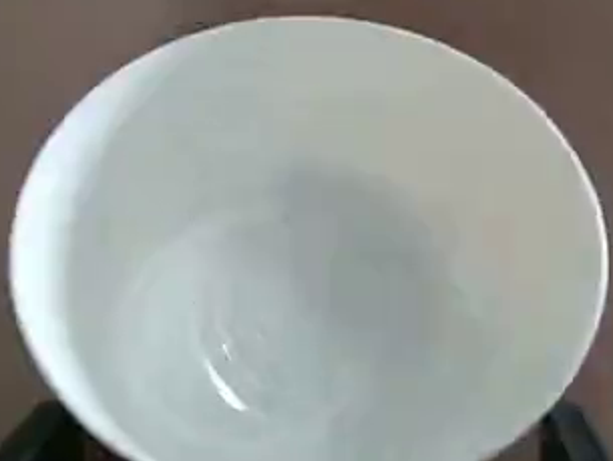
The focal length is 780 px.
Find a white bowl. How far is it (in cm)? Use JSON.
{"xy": [310, 252], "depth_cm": 18.2}
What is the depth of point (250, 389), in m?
0.167
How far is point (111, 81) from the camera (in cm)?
15.9
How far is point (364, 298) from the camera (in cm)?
17.8
